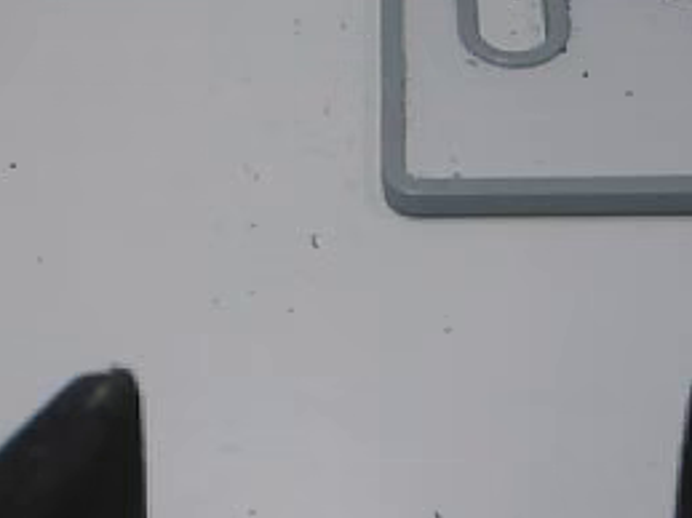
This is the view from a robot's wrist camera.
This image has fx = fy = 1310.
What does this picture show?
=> A pale, speckled flat surface seen from above, with part of a grey raised outline with a rounded corner at the upper right and dark gripper fingers at the lower edges.
If you stretched a string from the point located at (594,177) straight to the point at (439,33), how long would it be? Answer in millimetres. Leave out the unit.
=> 82
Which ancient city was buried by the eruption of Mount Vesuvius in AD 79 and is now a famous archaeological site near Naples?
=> The city was Pompeii.
What distance is the point at (583,164) from the camera at? Answer in millimetres. Leave out the unit.
=> 425
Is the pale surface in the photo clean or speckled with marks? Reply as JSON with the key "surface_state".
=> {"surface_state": "speckled with marks"}
